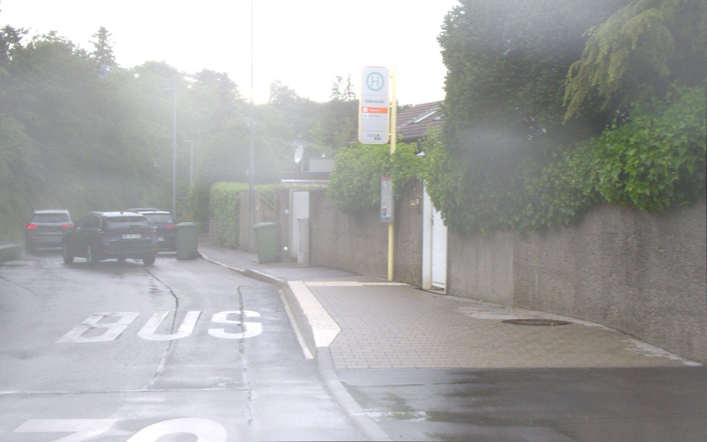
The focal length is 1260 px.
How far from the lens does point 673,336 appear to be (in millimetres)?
12069

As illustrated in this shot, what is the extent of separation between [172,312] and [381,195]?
641cm

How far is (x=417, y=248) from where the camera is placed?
2103 cm

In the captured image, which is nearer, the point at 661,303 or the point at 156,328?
the point at 661,303

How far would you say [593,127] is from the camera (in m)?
14.8

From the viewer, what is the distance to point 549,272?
1528cm

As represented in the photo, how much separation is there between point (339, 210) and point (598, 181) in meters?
14.5

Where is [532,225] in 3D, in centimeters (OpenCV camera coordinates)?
(223, 11, 1554)

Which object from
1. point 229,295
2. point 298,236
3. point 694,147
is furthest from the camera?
point 298,236

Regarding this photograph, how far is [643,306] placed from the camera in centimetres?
1275

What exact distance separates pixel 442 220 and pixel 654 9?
831 cm

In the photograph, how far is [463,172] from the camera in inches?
674

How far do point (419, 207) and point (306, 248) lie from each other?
1205 cm

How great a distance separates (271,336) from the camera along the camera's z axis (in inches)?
554

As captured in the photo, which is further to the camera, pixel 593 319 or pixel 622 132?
pixel 622 132

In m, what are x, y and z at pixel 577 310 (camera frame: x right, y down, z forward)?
(2.59, 1.07, 14.40)

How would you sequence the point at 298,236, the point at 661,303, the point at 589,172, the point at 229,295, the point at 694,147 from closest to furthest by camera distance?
the point at 694,147
the point at 661,303
the point at 589,172
the point at 229,295
the point at 298,236

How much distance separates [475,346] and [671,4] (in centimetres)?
379

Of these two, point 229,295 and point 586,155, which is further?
point 229,295

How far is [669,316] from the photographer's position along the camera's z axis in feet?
39.6

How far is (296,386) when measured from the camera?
34.3 ft

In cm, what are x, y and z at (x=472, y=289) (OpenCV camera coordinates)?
(174, 104, 1809)

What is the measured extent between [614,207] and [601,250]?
561 millimetres
